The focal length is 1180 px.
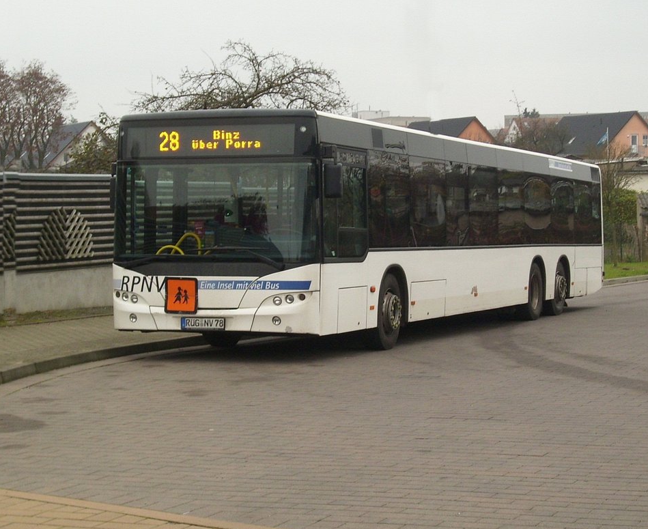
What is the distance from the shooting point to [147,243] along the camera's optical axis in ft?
45.6

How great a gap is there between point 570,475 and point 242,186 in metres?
6.98

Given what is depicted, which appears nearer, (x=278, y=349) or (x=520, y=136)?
(x=278, y=349)

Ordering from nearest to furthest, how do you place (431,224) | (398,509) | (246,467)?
(398,509) → (246,467) → (431,224)

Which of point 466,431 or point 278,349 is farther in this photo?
point 278,349

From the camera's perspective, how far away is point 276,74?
27172mm

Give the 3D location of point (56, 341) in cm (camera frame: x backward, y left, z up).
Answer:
(-1519, 345, -99)

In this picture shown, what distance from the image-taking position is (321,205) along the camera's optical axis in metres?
13.5

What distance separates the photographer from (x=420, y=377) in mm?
12518

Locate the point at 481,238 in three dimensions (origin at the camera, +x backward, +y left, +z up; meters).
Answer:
(-18.35, -2.44, 0.40)

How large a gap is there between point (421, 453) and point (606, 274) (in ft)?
101

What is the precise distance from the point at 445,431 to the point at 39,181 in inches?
460

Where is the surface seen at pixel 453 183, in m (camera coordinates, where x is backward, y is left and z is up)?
(-17.50, -1.92, 1.20)

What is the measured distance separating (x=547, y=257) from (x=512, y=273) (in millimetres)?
1891

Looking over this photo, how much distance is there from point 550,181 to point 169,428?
13.9 m

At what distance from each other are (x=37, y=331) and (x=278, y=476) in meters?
9.75

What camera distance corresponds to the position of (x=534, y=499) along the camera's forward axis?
6.76 m

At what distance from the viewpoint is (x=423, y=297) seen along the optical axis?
1626cm

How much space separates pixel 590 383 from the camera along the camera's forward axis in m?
12.0

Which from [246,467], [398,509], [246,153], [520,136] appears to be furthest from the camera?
[520,136]

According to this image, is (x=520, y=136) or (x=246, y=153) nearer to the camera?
(x=246, y=153)

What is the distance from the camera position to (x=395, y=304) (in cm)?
1543

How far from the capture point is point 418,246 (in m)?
16.2
